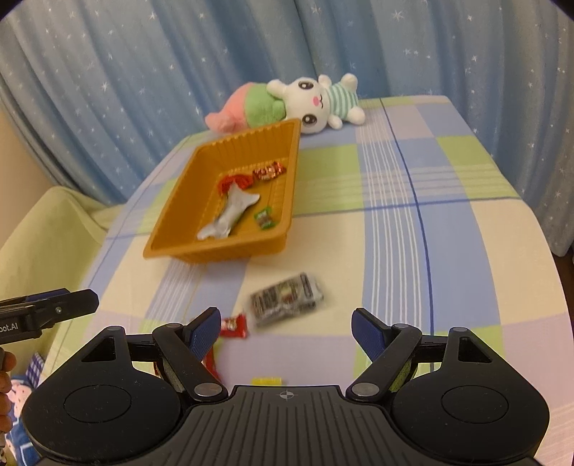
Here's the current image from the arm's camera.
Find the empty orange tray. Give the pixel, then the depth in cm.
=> Can't see any empty orange tray
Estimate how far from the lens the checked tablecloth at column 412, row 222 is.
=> About 30.5 centimeters
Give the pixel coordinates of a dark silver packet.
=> column 287, row 299
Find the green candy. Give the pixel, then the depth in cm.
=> column 264, row 219, 36.7 centimeters
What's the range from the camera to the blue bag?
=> Can't see any blue bag
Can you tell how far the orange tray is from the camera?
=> About 38.2 centimeters
